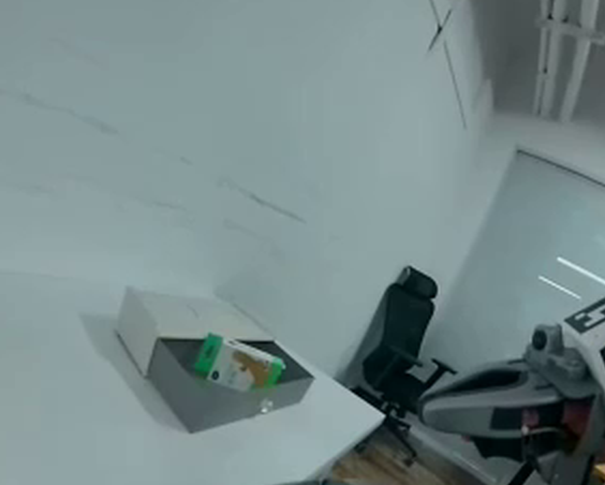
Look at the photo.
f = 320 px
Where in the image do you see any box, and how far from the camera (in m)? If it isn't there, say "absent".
(x=189, y=404), 0.3 meters

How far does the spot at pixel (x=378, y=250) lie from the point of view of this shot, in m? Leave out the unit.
1.7

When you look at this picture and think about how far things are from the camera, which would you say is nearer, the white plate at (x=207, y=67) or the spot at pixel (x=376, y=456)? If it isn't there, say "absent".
absent

